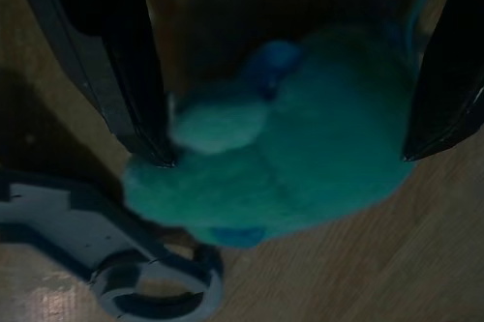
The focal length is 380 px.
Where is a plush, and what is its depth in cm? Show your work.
Location: (291, 145)
Edges: (125, 189), (411, 94)
Apparent size = √((411 - 125)² + (189 - 94)²) = 301 px
True size ≈ 9.2 cm
Distance from the camera = focal length · true size / apparent size = 380 · 9.2 / 301 = 11.6 cm
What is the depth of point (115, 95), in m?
0.074
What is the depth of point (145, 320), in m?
0.215
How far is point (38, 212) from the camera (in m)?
0.156
